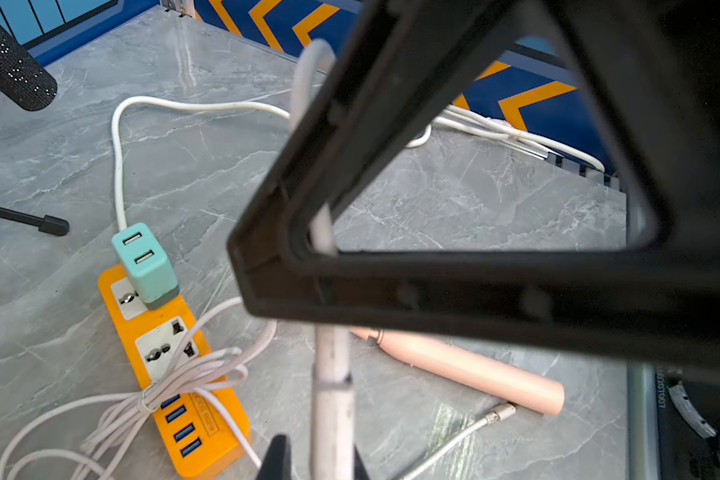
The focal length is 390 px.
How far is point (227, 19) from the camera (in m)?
0.664
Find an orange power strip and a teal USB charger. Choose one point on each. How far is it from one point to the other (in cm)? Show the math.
Orange power strip: at (196, 435), depth ≈ 24.1 cm
Teal USB charger: at (142, 255), depth ≈ 26.0 cm
Offset across the image ≈ 11.1 cm
Depth offset = 26.0 − 24.1 = 1.9 cm
Straight-line distance = √(offset across the image² + depth offset²) = √(11.1² + 1.9²) = 11.3 cm
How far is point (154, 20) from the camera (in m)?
0.591
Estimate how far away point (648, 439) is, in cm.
29.2
